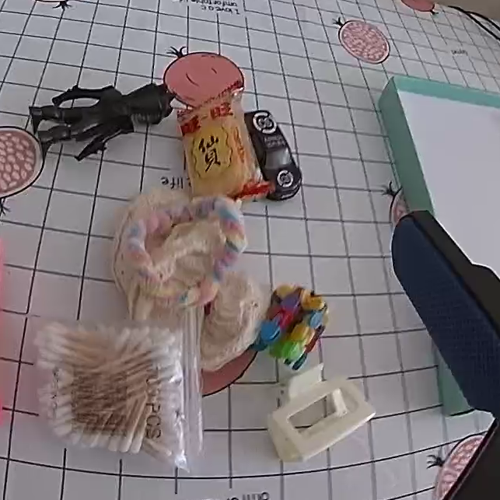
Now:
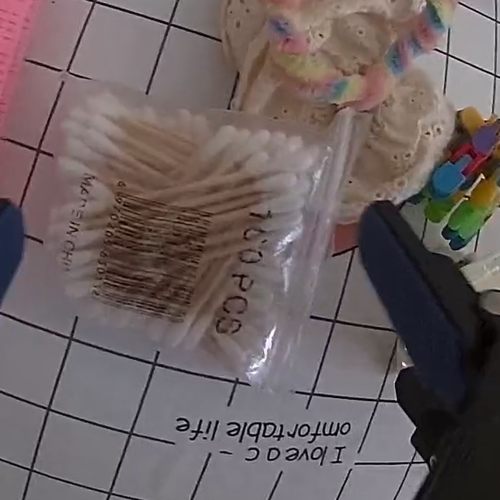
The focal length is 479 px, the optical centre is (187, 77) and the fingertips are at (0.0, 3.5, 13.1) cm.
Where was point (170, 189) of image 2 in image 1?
[102, 366]
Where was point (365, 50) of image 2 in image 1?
[197, 272]
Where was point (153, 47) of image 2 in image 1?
[76, 292]
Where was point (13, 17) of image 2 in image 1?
out of view
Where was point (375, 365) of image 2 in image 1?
[270, 453]
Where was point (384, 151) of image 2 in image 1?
[223, 324]
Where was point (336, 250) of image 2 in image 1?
[214, 388]
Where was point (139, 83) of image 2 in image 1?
[72, 313]
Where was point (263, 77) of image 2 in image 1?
[141, 299]
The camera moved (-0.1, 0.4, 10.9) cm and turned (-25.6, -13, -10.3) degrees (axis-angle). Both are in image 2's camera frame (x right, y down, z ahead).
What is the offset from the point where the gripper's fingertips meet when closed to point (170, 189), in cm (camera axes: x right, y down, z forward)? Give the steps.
Same point in image 1: (102, 366)
Lens distortion: too large to triangulate
Estimated depth ≈ 12.3 cm
Right of the camera = (x - centre x) * depth / focal length = (170 - 187) * 12.3 / 479 = -0.4 cm
Down from the camera = (y - centre y) * depth / focal length = (189 - 77) * 12.3 / 479 = 2.9 cm
Offset = (right, down, depth) - fingertips = (-0.4, 2.9, 12.3) - (0.0, 3.5, 13.1) = (-0.4, -0.6, -0.8) cm
Between the fingers? yes
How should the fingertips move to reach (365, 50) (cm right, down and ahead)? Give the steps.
Same point in image 1: (197, 272)
Lens distortion: too large to triangulate
Estimated depth ≈ 13.6 cm
Right of the camera ≈ 5.3 cm
Down from the camera ≈ -0.8 cm
Offset = (right, down, depth) - fingertips = (5.3, -0.8, 13.6) - (0.0, 3.5, 13.1) = (5.3, -4.3, 0.5) cm
Between the fingers? no
